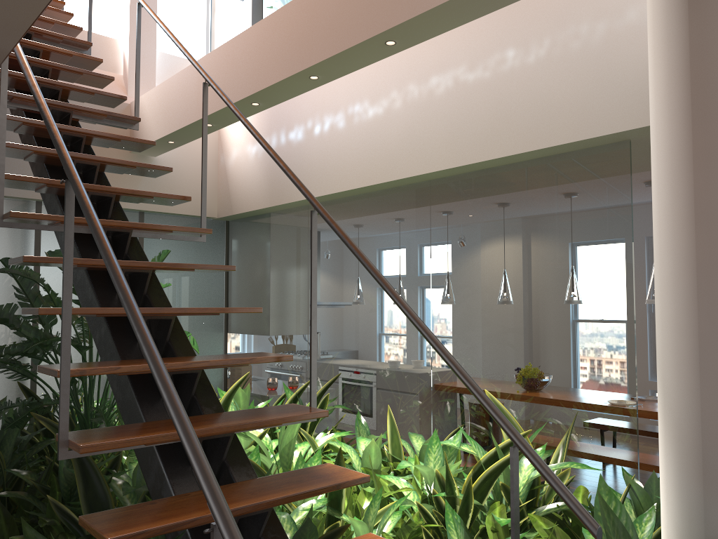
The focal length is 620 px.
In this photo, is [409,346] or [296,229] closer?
[409,346]

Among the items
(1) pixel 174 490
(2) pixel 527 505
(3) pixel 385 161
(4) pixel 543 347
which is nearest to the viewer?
(1) pixel 174 490

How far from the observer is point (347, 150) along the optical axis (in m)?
4.04

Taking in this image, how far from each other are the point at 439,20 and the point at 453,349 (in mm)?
1756

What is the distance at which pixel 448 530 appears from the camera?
2068 millimetres

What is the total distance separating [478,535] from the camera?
2.44m

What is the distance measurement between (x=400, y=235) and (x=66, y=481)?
2224 mm

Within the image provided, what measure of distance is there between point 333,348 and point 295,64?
1952mm

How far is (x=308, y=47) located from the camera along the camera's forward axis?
3105mm

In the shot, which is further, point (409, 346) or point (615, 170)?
point (409, 346)

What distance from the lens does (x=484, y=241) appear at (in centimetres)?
337

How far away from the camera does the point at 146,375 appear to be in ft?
6.53

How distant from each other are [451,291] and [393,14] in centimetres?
154

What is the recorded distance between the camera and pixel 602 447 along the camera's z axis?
283 cm

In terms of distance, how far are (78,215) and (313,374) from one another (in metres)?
1.24

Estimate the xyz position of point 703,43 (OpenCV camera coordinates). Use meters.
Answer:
(0.92, -0.60, 1.66)

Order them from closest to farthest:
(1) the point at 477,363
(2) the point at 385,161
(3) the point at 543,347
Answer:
(3) the point at 543,347 < (1) the point at 477,363 < (2) the point at 385,161

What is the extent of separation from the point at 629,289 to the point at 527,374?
2.21 ft

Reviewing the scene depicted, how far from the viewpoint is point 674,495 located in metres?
1.68

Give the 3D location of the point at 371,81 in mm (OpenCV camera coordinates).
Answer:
(77, -1177, 3887)

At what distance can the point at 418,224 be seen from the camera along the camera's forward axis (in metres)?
3.74

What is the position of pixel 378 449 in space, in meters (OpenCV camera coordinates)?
(0.09, 0.84, 2.91)

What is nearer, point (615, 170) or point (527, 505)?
point (527, 505)
